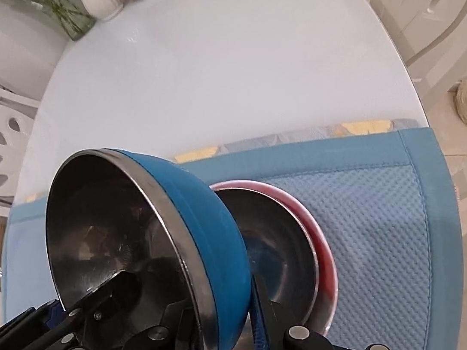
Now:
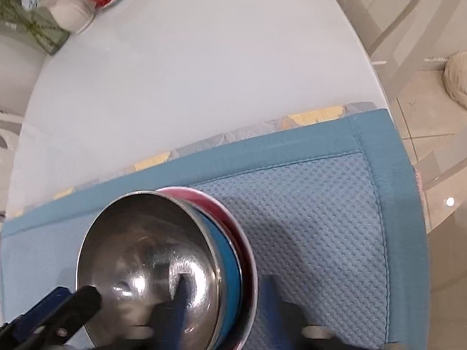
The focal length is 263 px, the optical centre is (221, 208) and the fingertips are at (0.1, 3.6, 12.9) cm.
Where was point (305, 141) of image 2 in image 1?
[360, 150]
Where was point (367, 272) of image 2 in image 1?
[414, 275]
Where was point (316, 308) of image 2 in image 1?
[361, 312]
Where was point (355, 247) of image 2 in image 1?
[405, 251]
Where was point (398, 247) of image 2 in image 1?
[440, 252]
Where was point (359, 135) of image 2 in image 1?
[409, 149]
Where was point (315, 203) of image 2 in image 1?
[372, 208]
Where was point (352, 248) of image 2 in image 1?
[402, 251]
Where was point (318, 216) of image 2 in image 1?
[374, 220]
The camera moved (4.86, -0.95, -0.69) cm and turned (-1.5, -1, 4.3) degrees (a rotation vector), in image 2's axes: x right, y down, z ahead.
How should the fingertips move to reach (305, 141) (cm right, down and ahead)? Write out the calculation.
Match in image 1: (360, 150)
Lens distortion: too large to triangulate
Estimated depth ≈ 19.3 cm
Right of the camera ≈ 6.6 cm
Down from the camera ≈ -5.2 cm
From the fingertips = (right, down, depth) - fingertips = (6.6, -5.2, 19.3) - (0.1, 3.6, 12.9) = (6.5, -8.8, 6.4) cm
Between the fingers? no
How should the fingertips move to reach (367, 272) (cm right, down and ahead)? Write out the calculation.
Match in image 1: (414, 275)
Lens distortion: too large to triangulate
Estimated depth ≈ 15.8 cm
Right of the camera ≈ 10.2 cm
Down from the camera ≈ 4.5 cm
From the fingertips = (right, down, depth) - fingertips = (10.2, 4.5, 15.8) - (0.1, 3.6, 12.9) = (10.1, 0.9, 2.9) cm
Between the fingers? no
